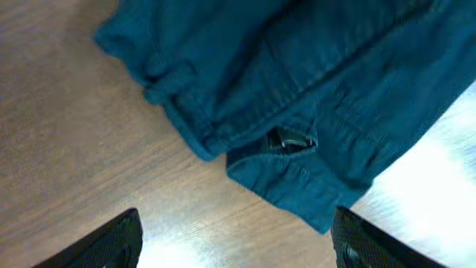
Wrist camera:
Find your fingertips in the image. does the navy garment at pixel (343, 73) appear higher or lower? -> Higher.
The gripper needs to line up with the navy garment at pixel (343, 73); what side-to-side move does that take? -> 9.0 cm to the right.
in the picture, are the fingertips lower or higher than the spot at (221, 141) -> Lower.
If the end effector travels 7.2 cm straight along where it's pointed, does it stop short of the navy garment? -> Yep.
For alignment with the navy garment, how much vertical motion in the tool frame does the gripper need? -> 2.8 cm up.
